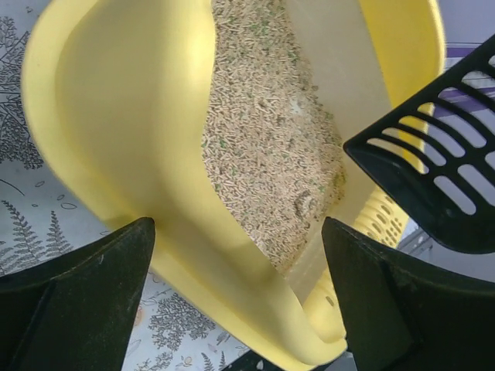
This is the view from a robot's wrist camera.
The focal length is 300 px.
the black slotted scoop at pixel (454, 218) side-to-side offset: 13.0 cm right
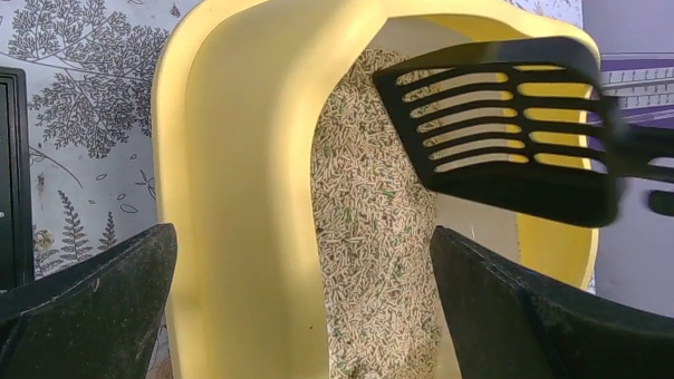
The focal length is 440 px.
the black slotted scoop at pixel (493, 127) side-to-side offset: 9.8 cm right
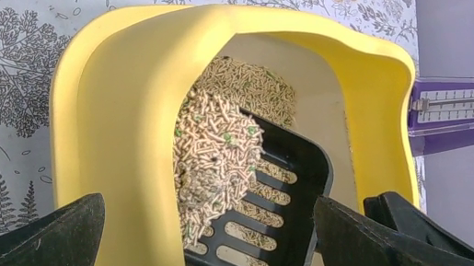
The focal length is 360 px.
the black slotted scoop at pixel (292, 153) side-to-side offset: 5.3 cm right
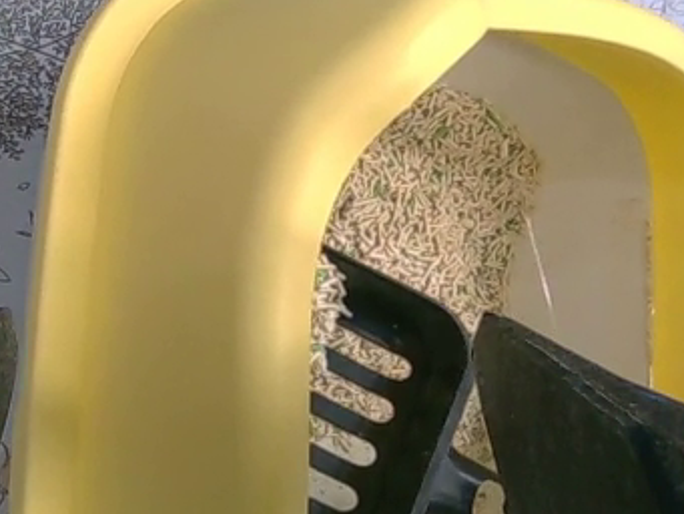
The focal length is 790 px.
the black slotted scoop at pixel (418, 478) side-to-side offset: 5.1 cm right
